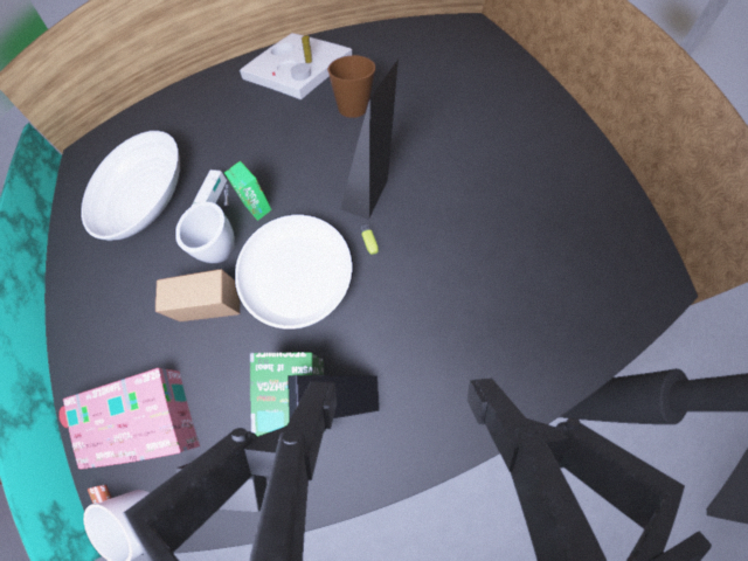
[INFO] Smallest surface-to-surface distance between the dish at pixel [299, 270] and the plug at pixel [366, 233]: 0.03 m
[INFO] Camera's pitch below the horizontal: 72 deg
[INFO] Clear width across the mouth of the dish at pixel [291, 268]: 0.14 m
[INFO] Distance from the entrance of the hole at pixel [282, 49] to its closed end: 0.02 m
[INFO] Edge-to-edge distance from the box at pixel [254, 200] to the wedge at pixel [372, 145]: 0.10 m
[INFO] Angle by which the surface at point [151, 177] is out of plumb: 84 deg
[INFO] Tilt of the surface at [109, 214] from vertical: 52 deg
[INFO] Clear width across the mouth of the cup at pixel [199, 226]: 0.06 m
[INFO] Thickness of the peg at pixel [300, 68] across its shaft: 0.04 m
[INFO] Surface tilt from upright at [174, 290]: 90 deg
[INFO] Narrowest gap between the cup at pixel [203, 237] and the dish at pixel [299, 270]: 0.02 m
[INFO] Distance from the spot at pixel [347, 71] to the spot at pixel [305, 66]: 0.10 m
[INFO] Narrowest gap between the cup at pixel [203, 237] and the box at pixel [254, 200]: 0.03 m
